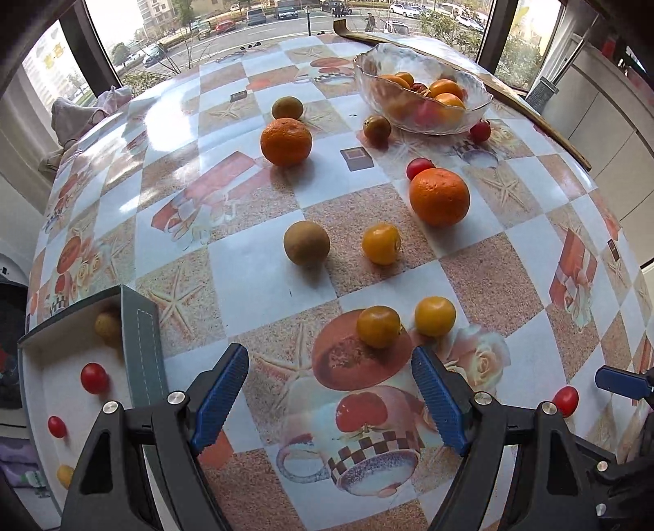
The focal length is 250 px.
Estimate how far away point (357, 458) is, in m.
0.11
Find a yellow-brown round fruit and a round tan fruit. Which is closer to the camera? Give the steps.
Yellow-brown round fruit: at (378, 323), depth ~ 11.4 cm
Round tan fruit: at (287, 108), depth ~ 17.5 cm
Compare the depths: 11.4 < 17.5
Closer to the camera: yellow-brown round fruit
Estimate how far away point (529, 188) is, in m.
0.17
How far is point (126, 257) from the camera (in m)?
0.15
